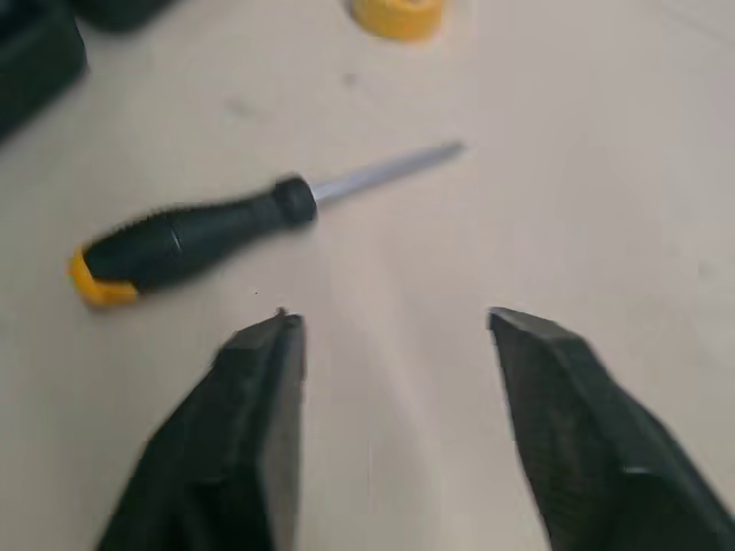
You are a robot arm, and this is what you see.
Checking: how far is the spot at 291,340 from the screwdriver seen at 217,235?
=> 9.7 cm
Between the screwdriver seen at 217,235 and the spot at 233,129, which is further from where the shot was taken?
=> the spot at 233,129
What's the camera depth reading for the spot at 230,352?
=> 7.4 cm
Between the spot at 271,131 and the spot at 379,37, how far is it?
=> 8.6 cm
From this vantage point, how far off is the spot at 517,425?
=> 8.8 cm
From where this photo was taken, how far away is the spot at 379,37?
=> 23.9 cm
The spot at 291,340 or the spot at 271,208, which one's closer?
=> the spot at 291,340
